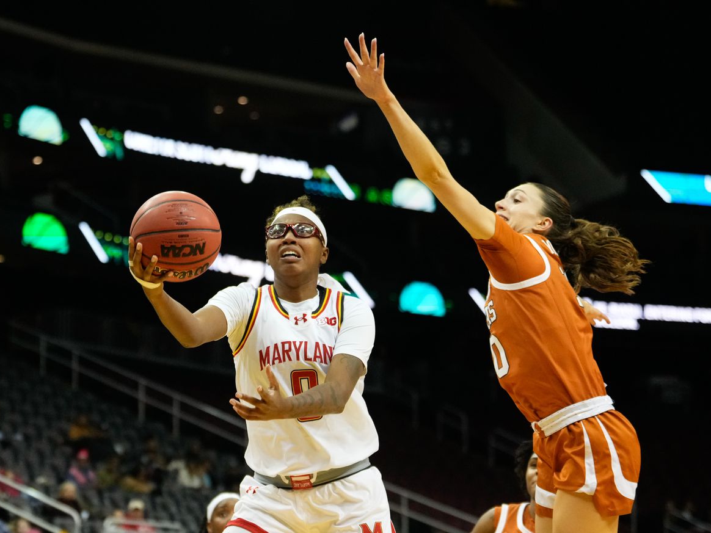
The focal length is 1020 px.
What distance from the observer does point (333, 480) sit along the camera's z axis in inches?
200

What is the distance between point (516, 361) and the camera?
4583 mm

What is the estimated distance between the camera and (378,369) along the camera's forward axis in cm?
2621

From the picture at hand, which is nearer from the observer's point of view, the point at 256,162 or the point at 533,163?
the point at 256,162

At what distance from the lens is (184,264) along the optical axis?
15.8 ft

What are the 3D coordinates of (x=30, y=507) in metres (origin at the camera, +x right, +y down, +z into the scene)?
(-4.02, 2.98, 12.63)

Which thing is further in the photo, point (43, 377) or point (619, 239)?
point (43, 377)

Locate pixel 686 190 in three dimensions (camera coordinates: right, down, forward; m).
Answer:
(8.58, -1.98, 26.24)

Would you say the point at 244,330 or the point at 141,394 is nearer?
the point at 244,330

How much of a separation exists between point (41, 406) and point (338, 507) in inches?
560

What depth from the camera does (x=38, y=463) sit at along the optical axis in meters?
14.8

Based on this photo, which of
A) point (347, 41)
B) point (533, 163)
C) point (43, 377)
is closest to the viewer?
point (347, 41)

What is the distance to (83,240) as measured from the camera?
22140 millimetres

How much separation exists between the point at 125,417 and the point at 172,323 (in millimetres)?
15832

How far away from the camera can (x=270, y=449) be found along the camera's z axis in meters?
5.11

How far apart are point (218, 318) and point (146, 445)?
1331 centimetres

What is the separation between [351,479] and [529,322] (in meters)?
1.27

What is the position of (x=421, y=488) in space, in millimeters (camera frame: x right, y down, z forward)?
(1466, 4964, 22674)

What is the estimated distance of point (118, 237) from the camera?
22.8 meters

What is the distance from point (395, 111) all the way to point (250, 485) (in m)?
2.07

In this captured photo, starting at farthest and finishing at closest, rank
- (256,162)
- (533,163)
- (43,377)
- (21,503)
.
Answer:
(533,163) > (256,162) > (43,377) > (21,503)

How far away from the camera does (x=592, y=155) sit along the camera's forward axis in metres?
27.1

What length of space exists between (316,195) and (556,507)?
70.0 feet
